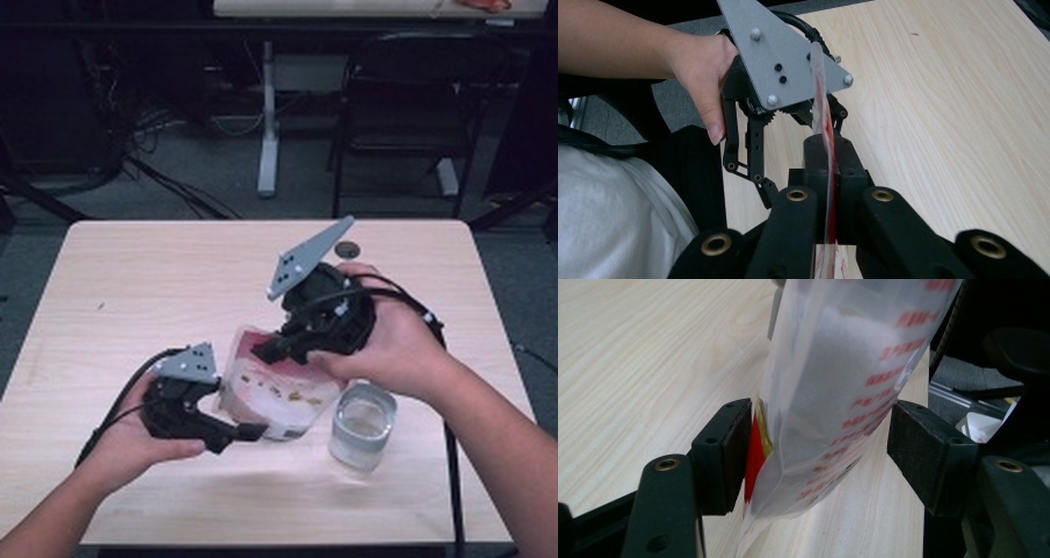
* **farther of pixel <883, 22> and pixel <726, 203>:** Pixel <883, 22>.
* **d(pixel <581, 142>, pixel <726, 203>):** 0.206 m.
* **pixel <581, 142> depth estimate:** 0.332 m.
* **camera depth of pixel <787, 92>:** 0.157 m.
* **pixel <876, 225> or pixel <730, 225> farther away:** Pixel <730, 225>.
* **pixel <1042, 198> depth:** 0.335 m.
* **dist pixel <730, 225> to pixel <876, 225>:** 0.316 m.
* **range pixel <1042, 198> to pixel <883, 22>:** 0.374 m.
